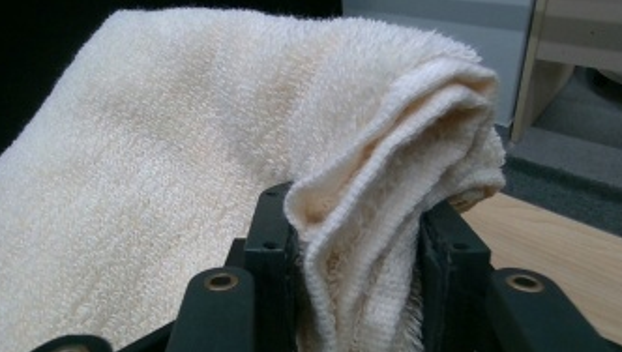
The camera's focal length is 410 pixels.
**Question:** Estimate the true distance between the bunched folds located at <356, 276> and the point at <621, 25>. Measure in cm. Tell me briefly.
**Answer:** Going straight from the bunched folds located at <356, 276> to the point at <621, 25> covers 136.0 cm.

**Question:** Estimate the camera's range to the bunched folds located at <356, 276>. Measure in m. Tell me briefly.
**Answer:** In camera coordinates, the bunched folds located at <356, 276> has a depth of 0.079 m.

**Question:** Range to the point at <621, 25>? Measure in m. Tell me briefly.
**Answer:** Looking through the camera, the point at <621, 25> is about 1.084 m away.

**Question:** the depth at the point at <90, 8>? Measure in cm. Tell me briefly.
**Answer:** The depth of the point at <90, 8> is 86.8 cm.

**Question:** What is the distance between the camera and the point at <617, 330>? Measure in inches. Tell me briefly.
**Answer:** The depth of the point at <617, 330> is 13.0 in.

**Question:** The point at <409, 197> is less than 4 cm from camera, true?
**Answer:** No

